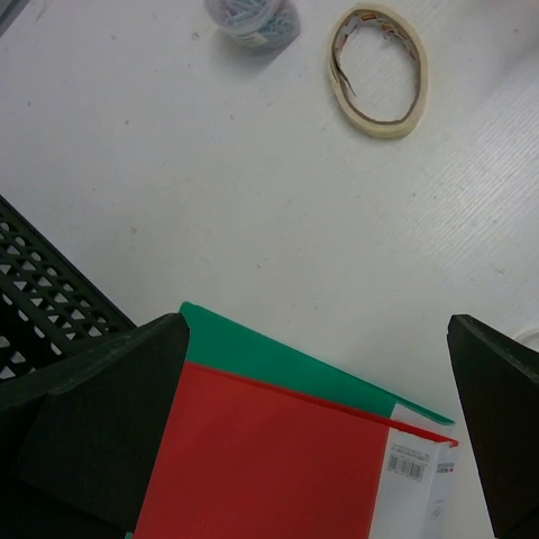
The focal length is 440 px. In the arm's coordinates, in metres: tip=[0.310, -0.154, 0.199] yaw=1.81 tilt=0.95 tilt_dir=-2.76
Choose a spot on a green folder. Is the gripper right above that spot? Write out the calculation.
Green folder: pixel (224, 345)
Where the gripper would land: (377, 309)
Error right in the picture ≈ -0.130 m
Error up in the picture ≈ -0.030 m
Picture right, in the arm's axes = (cos(yaw), sin(yaw)) = (cos(1.81), sin(1.81)) = (-0.237, 0.972)
Picture up, in the arm's axes = (-sin(yaw), cos(yaw)) = (-0.972, -0.237)
Move = error right × picture right + error up × picture up = -0.130 × (-0.237, 0.972) + (-0.030) × (-0.972, -0.237) = (0.060, -0.119) m
New position = tip + move = (0.310, -0.154) + (0.060, -0.119) = (0.370, -0.273) m
Distance to move = √(0.060² + (-0.119)²) = 0.133 m
Lined up (within 0.02 m)? 0.133 ≥ 0.02, so no
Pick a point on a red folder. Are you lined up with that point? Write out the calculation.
Red folder: pixel (264, 460)
Where the gripper would land: (377, 309)
Error right in the picture ≈ -0.090 m
Error up in the picture ≈ -0.120 m
Picture right, in the arm's axes = (cos(yaw), sin(yaw)) = (cos(1.81), sin(1.81)) = (-0.237, 0.972)
Picture up, in the arm's axes = (-sin(yaw), cos(yaw)) = (-0.972, -0.237)
Move = error right × picture right + error up × picture up = -0.090 × (-0.237, 0.972) + (-0.120) × (-0.972, -0.237) = (0.138, -0.059) m
New position = tip + move = (0.310, -0.154) + (0.138, -0.059) = (0.448, -0.213) m
Distance to move = √(0.138² + (-0.059)²) = 0.150 m
Lined up (within 0.02 m)? 0.150 ≥ 0.02, so no
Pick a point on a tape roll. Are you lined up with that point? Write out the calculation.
Tape roll: pixel (381, 17)
Where the gripper would land: (377, 309)
Error right in the picture ≈ 0.007 m
Error up in the picture ≈ 0.229 m
Picture right, in the arm's axes = (cos(yaw), sin(yaw)) = (cos(1.81), sin(1.81)) = (-0.237, 0.972)
Picture up, in the arm's axes = (-sin(yaw), cos(yaw)) = (-0.972, -0.237)
Move = error right × picture right + error up × picture up = 0.007 × (-0.237, 0.972) + 0.229 × (-0.972, -0.237) = (-0.224, -0.047) m
New position = tip + move = (0.310, -0.154) + (-0.224, -0.047) = (0.086, -0.201) m
Distance to move = √((-0.224)² + (-0.047)²) = 0.229 m
Lined up (within 0.02 m)? 0.229 ≥ 0.02, so no
